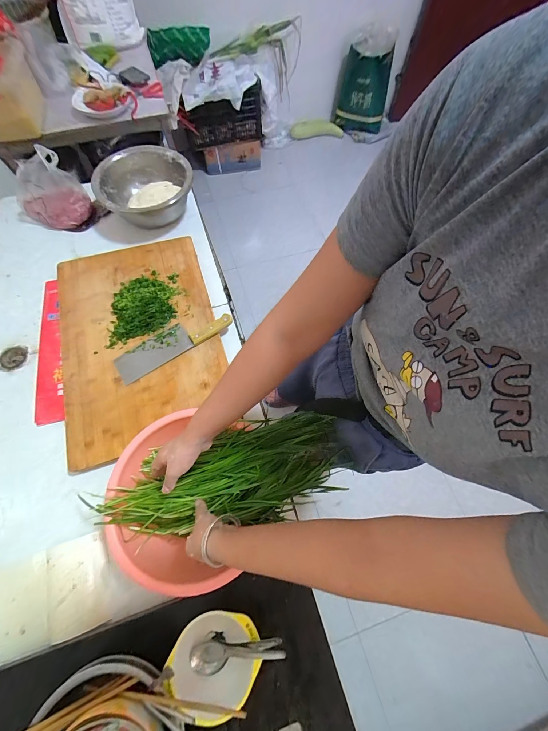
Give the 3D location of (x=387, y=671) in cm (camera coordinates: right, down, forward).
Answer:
(44.9, 120.6, 111.5)

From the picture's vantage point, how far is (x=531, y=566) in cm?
19.2

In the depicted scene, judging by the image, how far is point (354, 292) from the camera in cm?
29.6

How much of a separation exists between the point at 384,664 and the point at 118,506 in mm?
1353

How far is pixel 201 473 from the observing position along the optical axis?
0.511 meters

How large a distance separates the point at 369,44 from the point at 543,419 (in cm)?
238.1

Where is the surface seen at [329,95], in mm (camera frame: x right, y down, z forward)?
(375, -1837, 1924)

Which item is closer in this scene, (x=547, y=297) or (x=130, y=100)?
(x=547, y=297)

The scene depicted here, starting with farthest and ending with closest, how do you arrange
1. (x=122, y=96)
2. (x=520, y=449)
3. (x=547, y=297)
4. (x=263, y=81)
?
1. (x=263, y=81)
2. (x=122, y=96)
3. (x=520, y=449)
4. (x=547, y=297)

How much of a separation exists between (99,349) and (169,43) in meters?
2.025

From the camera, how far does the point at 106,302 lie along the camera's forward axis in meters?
0.745

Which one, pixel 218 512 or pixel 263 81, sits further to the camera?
pixel 263 81

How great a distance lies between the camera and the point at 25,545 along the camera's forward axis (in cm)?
54.6

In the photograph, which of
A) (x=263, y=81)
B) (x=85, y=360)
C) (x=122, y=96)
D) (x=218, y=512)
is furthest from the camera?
(x=263, y=81)

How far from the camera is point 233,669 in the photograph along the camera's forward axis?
42.7cm

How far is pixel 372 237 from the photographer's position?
0.239 meters

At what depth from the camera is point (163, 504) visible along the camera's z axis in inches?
19.10

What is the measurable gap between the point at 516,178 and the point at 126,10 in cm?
192.4

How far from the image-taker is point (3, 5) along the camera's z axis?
4.150 ft

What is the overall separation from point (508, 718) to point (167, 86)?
3254 millimetres

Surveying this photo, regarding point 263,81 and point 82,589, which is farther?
point 263,81

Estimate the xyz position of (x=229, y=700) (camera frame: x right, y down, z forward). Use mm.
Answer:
(-63, 476, 401)

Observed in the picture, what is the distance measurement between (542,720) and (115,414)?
1720 millimetres
